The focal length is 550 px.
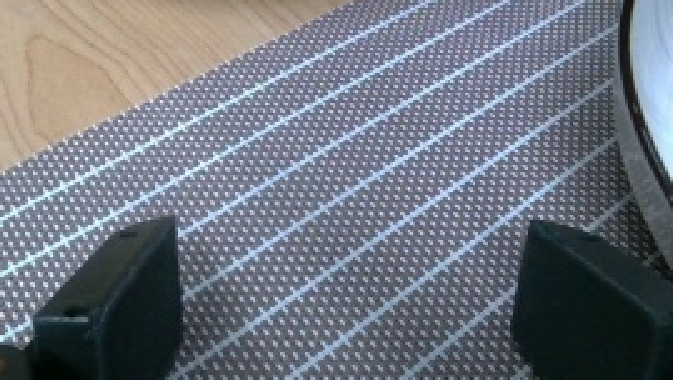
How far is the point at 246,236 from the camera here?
11.5 cm

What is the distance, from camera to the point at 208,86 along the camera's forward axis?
0.138 meters

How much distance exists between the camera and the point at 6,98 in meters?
0.131

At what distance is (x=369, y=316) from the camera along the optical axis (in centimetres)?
10.7

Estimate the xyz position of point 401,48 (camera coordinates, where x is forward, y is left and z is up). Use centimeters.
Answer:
(15.1, -1.7, 3.8)

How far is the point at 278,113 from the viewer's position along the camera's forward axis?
13.5 centimetres

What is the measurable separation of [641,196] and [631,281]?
0.103 ft

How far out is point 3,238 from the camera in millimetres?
109

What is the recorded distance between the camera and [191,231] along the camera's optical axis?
0.374 feet

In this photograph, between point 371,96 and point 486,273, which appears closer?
point 486,273

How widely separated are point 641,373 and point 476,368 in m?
0.040

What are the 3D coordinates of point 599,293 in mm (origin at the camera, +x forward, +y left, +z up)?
(74, -35, -14)

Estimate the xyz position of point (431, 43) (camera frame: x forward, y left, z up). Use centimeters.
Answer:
(15.4, -2.5, 3.9)

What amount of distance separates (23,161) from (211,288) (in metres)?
0.056

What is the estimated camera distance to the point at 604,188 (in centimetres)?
13.0

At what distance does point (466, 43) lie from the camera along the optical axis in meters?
0.155

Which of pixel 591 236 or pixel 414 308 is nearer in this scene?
pixel 591 236

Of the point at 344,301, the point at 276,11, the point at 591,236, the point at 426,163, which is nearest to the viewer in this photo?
the point at 591,236

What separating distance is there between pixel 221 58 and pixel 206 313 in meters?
0.072

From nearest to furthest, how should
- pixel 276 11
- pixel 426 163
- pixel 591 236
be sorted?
pixel 591 236 < pixel 426 163 < pixel 276 11

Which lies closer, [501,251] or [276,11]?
[501,251]

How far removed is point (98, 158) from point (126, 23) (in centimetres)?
4.7
